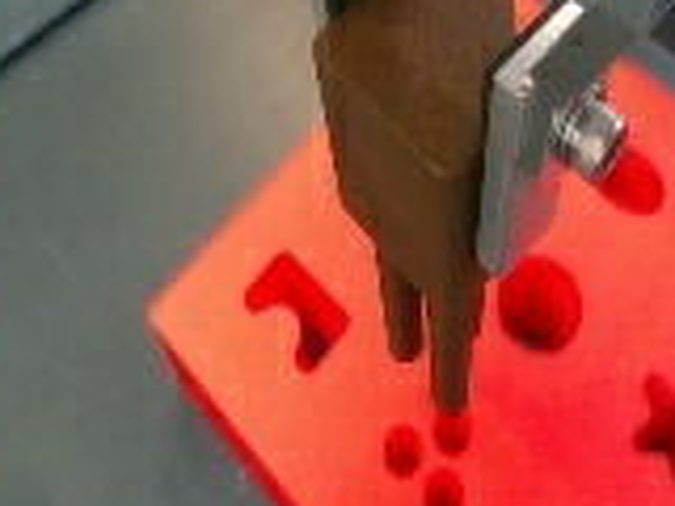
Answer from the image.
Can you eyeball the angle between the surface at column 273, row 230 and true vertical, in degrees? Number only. 89
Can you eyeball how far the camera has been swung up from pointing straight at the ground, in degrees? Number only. 35
